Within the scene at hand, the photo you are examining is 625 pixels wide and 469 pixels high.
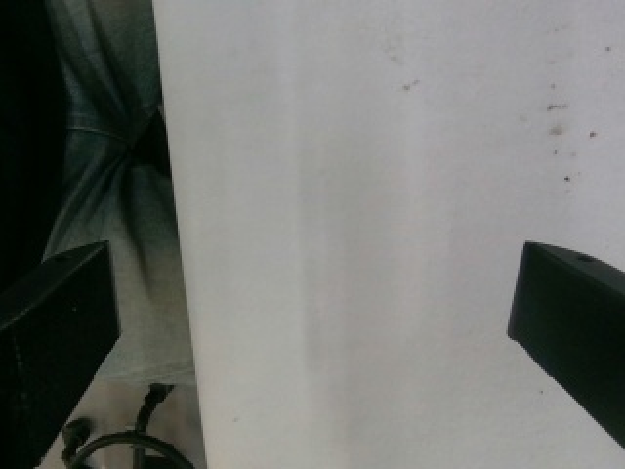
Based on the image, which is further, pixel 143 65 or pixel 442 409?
pixel 143 65

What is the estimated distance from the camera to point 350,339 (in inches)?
8.46

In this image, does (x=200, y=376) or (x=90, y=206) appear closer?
(x=200, y=376)

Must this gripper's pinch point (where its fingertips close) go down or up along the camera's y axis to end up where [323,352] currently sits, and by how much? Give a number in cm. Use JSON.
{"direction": "down", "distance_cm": 5.3}

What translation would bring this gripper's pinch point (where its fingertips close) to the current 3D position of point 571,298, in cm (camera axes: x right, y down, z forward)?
(5.1, 0.6, -2.7)

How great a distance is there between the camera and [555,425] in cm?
21.1

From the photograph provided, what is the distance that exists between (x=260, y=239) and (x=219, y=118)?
0.065 meters

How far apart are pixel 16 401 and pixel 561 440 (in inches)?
9.19

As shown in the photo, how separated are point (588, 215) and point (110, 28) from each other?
0.368 m

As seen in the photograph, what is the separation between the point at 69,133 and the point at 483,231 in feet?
1.048

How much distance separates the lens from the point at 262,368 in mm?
219

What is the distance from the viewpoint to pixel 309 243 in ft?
0.699

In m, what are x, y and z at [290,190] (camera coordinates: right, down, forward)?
(-0.012, -0.022, 0.212)

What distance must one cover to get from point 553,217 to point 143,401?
38.07 inches

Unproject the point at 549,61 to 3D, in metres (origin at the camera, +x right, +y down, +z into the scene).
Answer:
(0.105, -0.077, 0.199)

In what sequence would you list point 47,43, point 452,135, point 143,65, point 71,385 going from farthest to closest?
point 143,65, point 47,43, point 452,135, point 71,385

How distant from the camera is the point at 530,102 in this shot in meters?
0.201

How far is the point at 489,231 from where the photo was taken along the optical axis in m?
0.207

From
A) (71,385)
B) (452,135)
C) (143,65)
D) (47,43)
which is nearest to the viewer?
(71,385)

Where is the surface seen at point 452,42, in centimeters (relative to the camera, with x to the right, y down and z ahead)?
(6.4, -8.9, 20.1)

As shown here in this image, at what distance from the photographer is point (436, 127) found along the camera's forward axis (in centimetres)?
20.5

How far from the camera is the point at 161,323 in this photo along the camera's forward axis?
33.2 cm

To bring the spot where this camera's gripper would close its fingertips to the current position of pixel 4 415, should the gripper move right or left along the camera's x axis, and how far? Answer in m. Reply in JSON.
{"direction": "left", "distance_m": 0.043}

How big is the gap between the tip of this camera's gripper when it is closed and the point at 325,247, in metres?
0.100

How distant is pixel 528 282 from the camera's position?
97mm

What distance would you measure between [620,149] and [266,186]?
16.0 centimetres

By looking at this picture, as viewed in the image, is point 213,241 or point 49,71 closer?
point 213,241
